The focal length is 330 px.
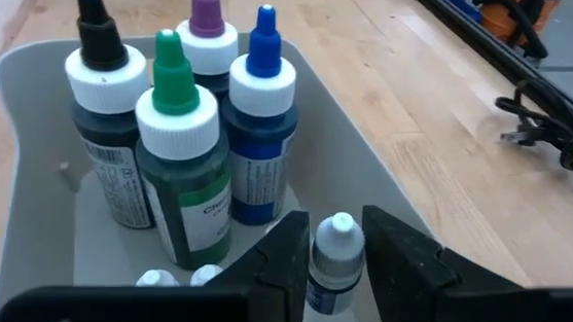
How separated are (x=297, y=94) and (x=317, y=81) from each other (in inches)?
0.78

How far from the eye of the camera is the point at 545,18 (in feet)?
7.234

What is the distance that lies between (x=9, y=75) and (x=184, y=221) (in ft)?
0.324

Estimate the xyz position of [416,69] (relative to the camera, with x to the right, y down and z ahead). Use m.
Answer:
(0.141, -0.100, 0.355)

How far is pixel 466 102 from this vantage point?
0.322 metres

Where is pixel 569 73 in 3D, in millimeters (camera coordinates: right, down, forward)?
(2041, -631, 2276)

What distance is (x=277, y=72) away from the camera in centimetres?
13.2

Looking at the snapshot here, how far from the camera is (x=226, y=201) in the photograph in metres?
0.150

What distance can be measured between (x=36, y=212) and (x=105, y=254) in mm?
43

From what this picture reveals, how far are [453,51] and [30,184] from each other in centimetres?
42.7

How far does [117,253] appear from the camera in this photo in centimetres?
17.7

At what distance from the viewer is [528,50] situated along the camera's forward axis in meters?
2.345

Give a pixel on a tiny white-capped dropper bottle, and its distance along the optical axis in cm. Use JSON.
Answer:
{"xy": [335, 257], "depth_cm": 9.1}

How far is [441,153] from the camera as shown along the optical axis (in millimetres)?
265

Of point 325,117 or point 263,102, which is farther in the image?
point 325,117

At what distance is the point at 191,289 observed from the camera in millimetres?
37

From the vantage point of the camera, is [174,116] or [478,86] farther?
[478,86]

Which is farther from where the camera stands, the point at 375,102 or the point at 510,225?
the point at 375,102
